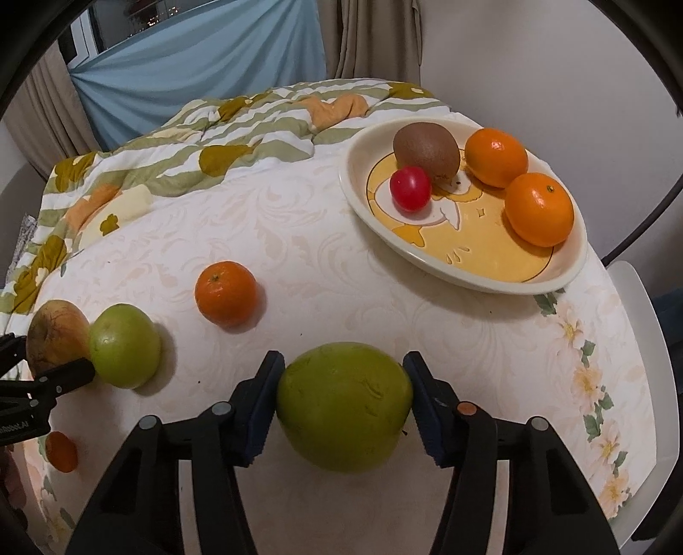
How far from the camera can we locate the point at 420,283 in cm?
15.6

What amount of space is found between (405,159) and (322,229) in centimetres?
8.4

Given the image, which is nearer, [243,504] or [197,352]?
[243,504]

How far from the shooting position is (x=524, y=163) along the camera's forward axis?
0.519 feet

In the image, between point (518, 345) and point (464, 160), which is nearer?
point (518, 345)

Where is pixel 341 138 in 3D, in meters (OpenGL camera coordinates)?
(-0.003, 0.401, -0.601)

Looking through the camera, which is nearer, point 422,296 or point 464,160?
point 422,296

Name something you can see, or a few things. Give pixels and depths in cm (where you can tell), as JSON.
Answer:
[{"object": "green apple", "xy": [343, 412], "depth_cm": 7.9}, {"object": "tangerine", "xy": [226, 293], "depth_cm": 12.9}, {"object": "fruit plate", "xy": [469, 273]}]

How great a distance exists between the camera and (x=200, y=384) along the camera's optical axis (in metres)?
0.13

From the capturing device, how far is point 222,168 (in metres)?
0.52

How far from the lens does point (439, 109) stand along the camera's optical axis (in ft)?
2.06

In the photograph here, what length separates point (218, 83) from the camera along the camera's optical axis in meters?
0.90

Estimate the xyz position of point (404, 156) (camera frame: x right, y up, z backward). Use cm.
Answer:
(4.7, 10.4, -17.8)

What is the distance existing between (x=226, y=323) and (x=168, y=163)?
72.3 centimetres

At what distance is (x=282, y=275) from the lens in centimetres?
16.4

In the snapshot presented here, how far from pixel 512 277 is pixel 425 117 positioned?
17.4 centimetres

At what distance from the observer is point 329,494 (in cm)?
10.1

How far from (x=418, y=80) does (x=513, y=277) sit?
1313mm
